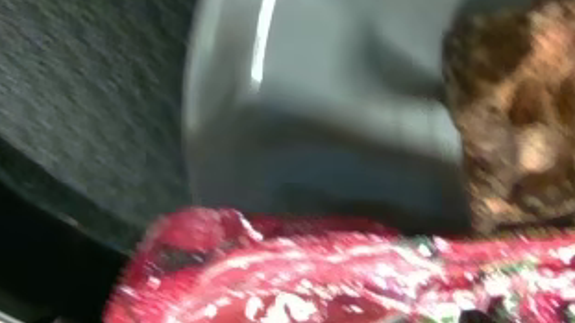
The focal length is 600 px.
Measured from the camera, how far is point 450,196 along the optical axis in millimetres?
142

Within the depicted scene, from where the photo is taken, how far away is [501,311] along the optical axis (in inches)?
6.07

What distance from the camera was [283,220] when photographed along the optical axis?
0.105 meters

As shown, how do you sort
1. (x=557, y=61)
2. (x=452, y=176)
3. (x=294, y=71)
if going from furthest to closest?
(x=452, y=176) → (x=294, y=71) → (x=557, y=61)

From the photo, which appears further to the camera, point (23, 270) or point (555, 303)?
point (555, 303)

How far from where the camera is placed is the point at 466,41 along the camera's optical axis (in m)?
0.101

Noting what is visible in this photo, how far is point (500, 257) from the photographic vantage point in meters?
0.134

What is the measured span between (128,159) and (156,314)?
0.118 feet

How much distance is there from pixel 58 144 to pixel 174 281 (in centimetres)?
4.3

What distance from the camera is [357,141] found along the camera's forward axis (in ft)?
0.420

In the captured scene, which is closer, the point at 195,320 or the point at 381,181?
the point at 195,320

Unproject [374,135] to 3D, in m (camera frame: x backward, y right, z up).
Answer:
(-0.128, 0.018, 0.006)

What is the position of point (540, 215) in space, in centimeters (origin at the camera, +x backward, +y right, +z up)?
(-11.2, 4.6, -1.0)

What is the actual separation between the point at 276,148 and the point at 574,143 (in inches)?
2.15

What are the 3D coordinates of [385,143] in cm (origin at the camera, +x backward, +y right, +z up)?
(-13.0, 2.1, 0.4)

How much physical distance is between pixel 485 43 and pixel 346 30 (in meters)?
0.027

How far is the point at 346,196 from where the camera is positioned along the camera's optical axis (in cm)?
13.4

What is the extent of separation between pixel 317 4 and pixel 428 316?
0.077m

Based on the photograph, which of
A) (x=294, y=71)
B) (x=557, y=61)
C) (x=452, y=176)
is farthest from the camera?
(x=452, y=176)

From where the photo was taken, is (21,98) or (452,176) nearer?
(21,98)

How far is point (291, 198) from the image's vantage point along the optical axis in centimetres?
12.9

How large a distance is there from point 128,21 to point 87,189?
1.64 inches

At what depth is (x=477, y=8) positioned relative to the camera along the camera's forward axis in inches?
4.46
